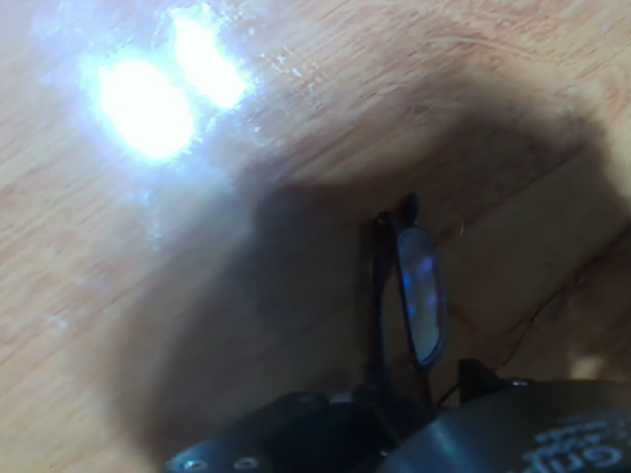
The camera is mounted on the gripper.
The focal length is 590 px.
Camera-to-spot at 490,329 range?
23.2 centimeters

I'd like the distance from the camera to the spot at 506,218.
22.5 centimeters

At what distance from the camera does the spot at 530,62 appear?
21.7 centimeters

Depth to the spot at 296,135, please.
21.0 centimeters

depth of the spot at 362,193
21.6 centimeters

